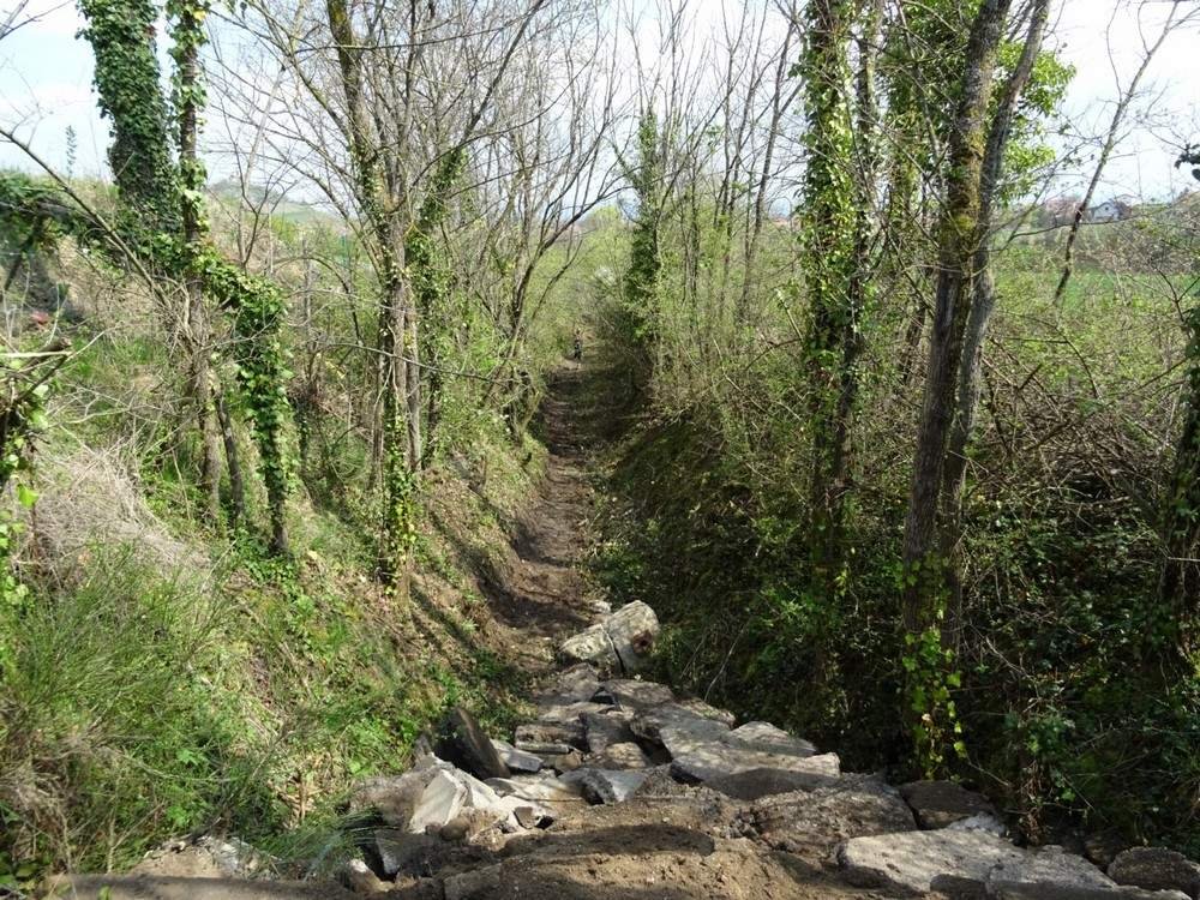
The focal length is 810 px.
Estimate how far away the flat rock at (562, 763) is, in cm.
721.1
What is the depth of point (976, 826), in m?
5.141
